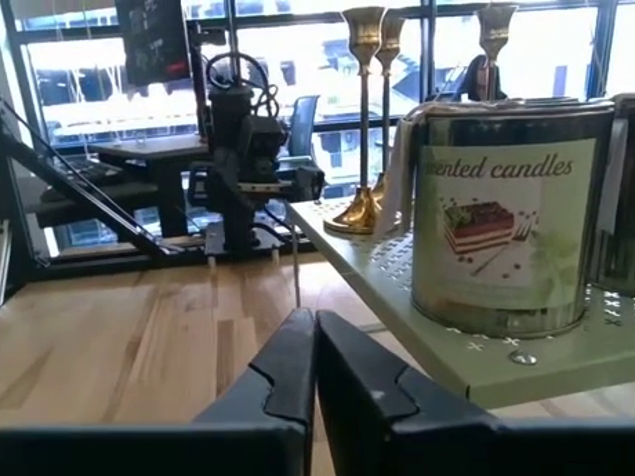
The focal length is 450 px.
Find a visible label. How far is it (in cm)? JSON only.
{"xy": [504, 193], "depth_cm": 17.1}
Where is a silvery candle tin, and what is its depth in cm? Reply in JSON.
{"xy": [510, 167], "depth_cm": 16.9}
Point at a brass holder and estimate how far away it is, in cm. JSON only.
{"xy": [356, 221], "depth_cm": 36.4}
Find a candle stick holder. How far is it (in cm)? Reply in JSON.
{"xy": [394, 21], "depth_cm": 36.5}
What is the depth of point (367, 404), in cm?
6.5
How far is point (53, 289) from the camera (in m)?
0.70
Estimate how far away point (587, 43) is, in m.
3.59
